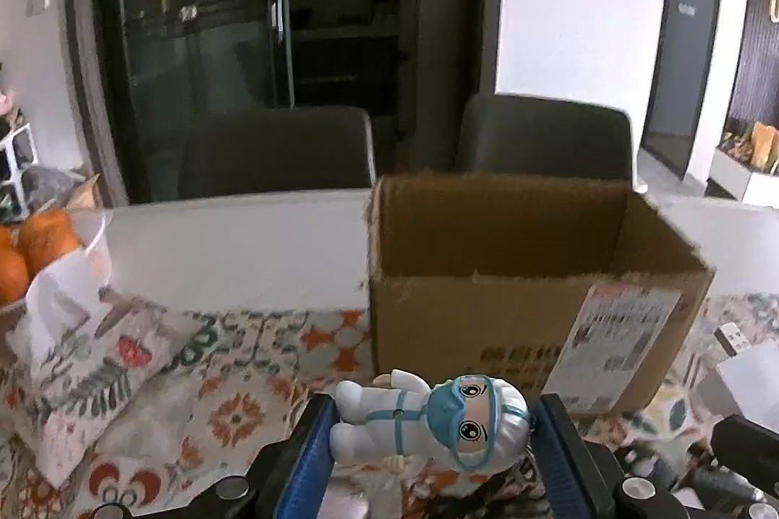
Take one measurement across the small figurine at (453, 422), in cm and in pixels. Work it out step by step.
True size ≈ 4.9 cm
Edge pixels: (340, 415), (530, 427)
Size in pixels = √((530 − 340)² + (427 − 415)²) = 190 px
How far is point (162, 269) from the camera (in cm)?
51.4
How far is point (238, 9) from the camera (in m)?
1.215
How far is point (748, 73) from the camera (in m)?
2.031
